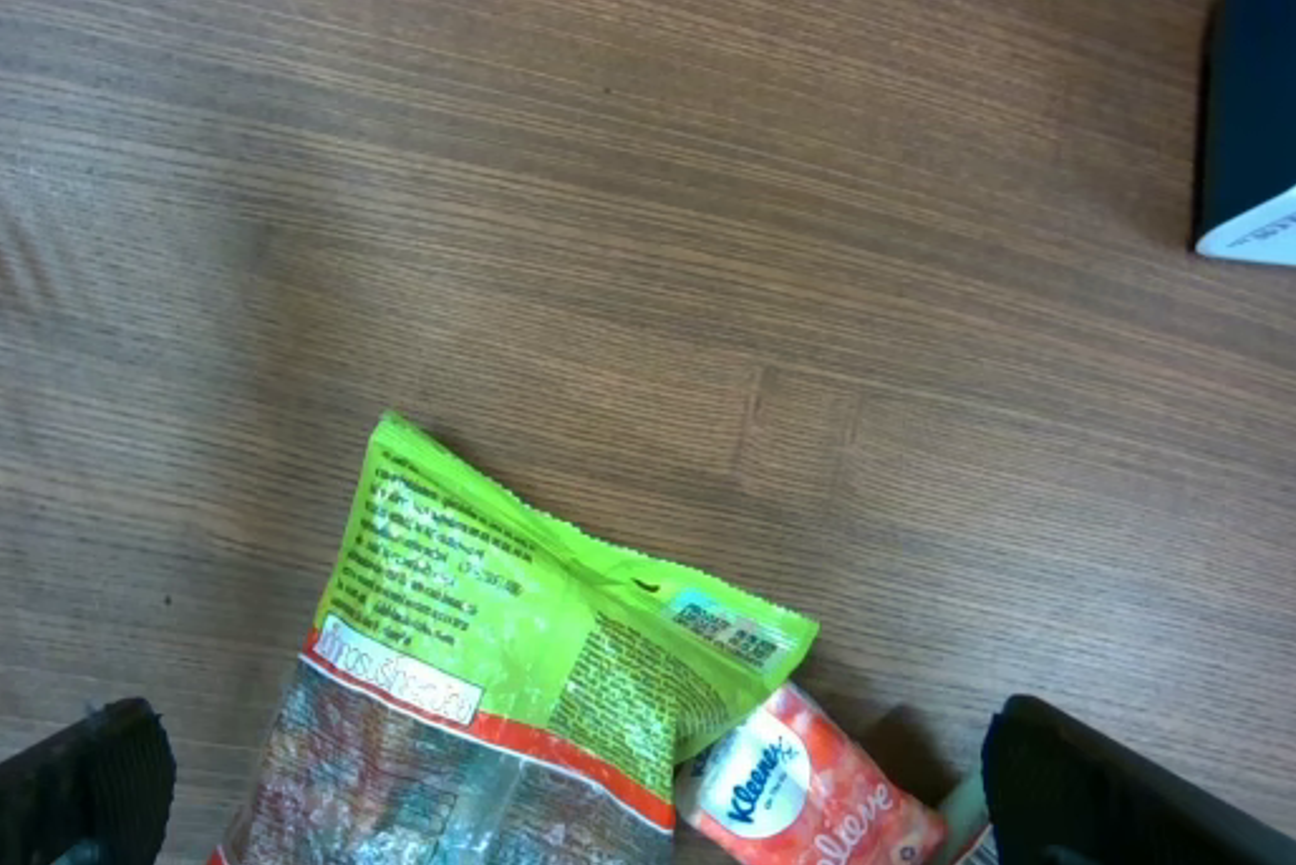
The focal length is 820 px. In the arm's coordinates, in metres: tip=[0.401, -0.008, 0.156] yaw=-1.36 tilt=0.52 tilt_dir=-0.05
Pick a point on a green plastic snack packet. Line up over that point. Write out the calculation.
Green plastic snack packet: pixel (533, 661)
Going straight down, the gripper lands at: (507, 596)
Error right in the image ≈ 0.007 m
Error up in the image ≈ -0.018 m
Image right, in the arm's axes = (cos(yaw), sin(yaw)) = (cos(-1.36), sin(-1.36)) = (0.209, -0.978)
Image up, in the arm's axes = (-sin(yaw), cos(yaw)) = (0.978, 0.209)
Move = error right × image right + error up × image up = 0.007 × (0.209, -0.978) + (-0.018) × (0.978, 0.209) = (-0.016, -0.011) m
Goal = tip + move = (0.401, -0.008) + (-0.016, -0.011) = (0.385, -0.019) m
Distance to move = √((-0.016)² + (-0.011)²) = 0.019 m
Lined up before the move (within 0.02 m)? 0.019 < 0.02, so yes
